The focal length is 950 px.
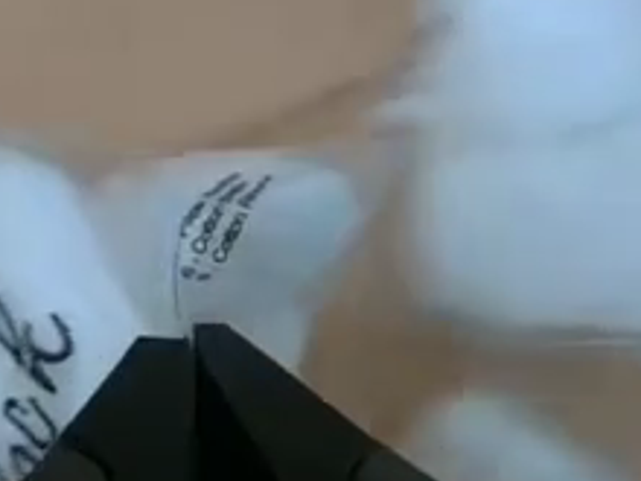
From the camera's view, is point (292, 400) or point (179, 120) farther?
point (179, 120)

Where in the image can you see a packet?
(18, 313)

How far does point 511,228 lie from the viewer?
0.571ft

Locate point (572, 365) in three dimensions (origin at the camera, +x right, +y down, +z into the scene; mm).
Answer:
(42, 22, 180)

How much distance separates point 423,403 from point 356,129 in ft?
0.168

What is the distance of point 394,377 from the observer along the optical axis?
0.179 metres

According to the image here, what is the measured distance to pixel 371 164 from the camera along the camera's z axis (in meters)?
0.183

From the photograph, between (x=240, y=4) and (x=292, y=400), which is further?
(x=240, y=4)

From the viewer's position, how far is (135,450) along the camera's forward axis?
0.073m

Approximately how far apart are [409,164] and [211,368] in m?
0.099

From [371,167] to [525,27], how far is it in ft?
0.118

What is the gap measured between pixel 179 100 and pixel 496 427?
84mm

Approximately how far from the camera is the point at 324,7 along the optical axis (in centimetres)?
18.5

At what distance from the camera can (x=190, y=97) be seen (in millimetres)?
187

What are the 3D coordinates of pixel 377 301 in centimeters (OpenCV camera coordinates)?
(0.9, 1.1, 18.0)

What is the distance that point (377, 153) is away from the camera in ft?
0.602

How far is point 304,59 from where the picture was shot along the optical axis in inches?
7.28
